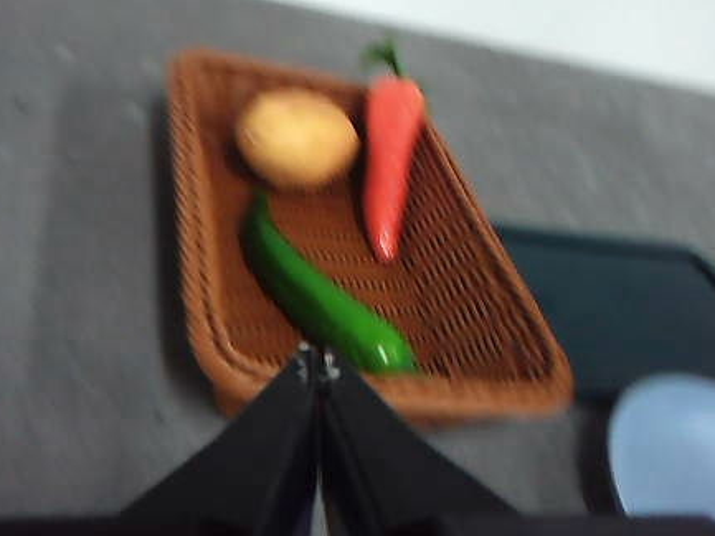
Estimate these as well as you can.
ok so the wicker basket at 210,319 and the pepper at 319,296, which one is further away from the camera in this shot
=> the pepper
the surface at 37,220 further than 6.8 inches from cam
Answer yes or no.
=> yes
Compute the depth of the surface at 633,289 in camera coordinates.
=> 23.0 inches
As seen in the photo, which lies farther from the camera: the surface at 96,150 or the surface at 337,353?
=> the surface at 96,150
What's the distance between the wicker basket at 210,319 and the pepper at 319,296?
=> 3.4 inches
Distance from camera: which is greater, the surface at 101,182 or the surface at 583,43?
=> the surface at 583,43
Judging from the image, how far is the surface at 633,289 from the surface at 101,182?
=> 15.5 inches
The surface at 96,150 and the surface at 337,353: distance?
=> 8.5 inches
